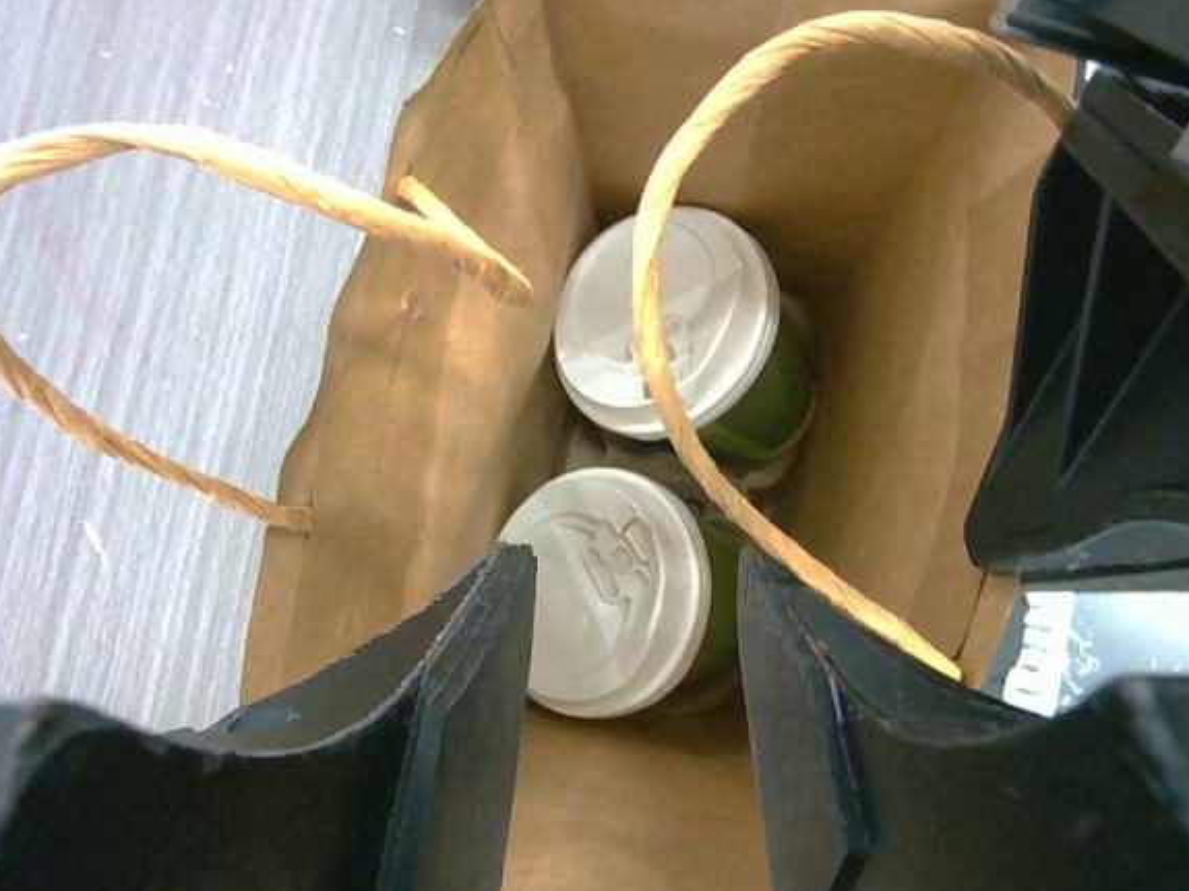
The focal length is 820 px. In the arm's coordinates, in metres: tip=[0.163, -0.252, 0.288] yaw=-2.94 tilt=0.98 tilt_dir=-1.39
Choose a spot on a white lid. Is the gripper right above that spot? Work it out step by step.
White lid: at (619, 544)
Going straight down, the gripper lands at: (625, 555)
Offset right in the picture ≈ -0.001 m
Offset up in the picture ≈ 0.003 m
Picture right, in the arm's axes = (cos(yaw), sin(yaw)) = (cos(-2.94), sin(-2.94)) = (-0.980, -0.200)
Picture up, in the arm's axes = (-sin(yaw), cos(yaw)) = (0.200, -0.980)
Move = offset right × picture right + offset up × picture up = -0.001 × (-0.980, -0.200) + 0.003 × (0.200, -0.980) = (0.002, -0.003) m
Target = tip + move = (0.163, -0.252) + (0.002, -0.003) = (0.165, -0.255) m
Length of the move = √(0.002² + (-0.003)²) = 0.004 m
Lined up (within 0.02 m)? 0.004 < 0.02, so yes
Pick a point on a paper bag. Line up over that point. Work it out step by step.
Paper bag: at (881, 168)
Going straight down, the gripper lands at: (625, 555)
Offset right in the picture ≈ 0.081 m
Offset up in the picture ≈ 0.120 m
Picture right, in the arm's axes = (cos(yaw), sin(yaw)) = (cos(-2.94), sin(-2.94)) = (-0.980, -0.200)
Picture up, in the arm's axes = (-sin(yaw), cos(yaw)) = (0.200, -0.980)
Move = offset right × picture right + offset up × picture up = 0.081 × (-0.980, -0.200) + 0.120 × (0.200, -0.980) = (-0.055, -0.134) m
Target = tip + move = (0.163, -0.252) + (-0.055, -0.134) = (0.108, -0.386) m
Length of the move = √((-0.055)² + (-0.134)²) = 0.145 m
Lined up before moving (within 0.02 m)? 0.145 ≥ 0.02, so no
